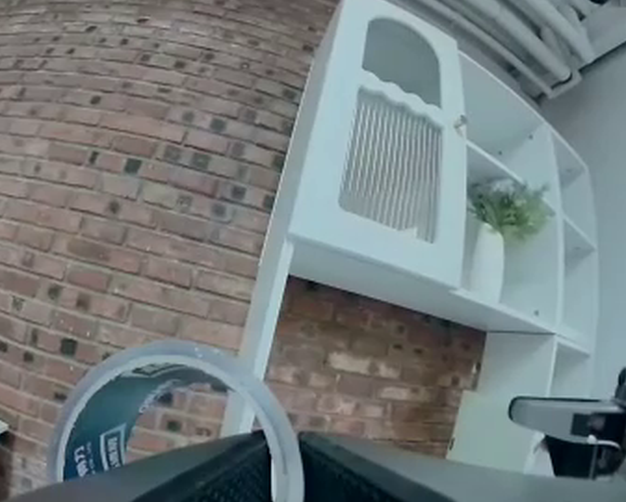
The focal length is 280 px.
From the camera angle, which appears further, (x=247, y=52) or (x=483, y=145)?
(x=483, y=145)

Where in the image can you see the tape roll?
(123, 419)

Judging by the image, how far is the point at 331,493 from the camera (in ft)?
0.25

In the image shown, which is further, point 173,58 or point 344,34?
point 173,58

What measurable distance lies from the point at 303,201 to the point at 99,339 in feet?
1.89

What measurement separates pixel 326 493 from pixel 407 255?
15.45 inches

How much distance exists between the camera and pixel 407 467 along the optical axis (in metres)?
0.07

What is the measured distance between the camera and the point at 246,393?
90 millimetres

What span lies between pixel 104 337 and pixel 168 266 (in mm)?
232

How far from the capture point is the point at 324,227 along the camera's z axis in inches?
15.65

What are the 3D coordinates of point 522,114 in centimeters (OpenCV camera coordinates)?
(65.9, -44.3, 76.4)

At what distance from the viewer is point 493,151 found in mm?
926

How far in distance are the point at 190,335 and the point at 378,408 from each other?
554mm

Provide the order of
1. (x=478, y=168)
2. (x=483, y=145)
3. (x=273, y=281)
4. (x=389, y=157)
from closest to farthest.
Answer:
(x=273, y=281)
(x=389, y=157)
(x=478, y=168)
(x=483, y=145)

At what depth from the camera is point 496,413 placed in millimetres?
590

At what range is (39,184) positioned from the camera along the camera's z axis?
1.803 feet

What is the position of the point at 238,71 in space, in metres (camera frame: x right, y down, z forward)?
(-0.217, -0.564, 0.798)

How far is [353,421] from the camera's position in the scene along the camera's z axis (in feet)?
2.26
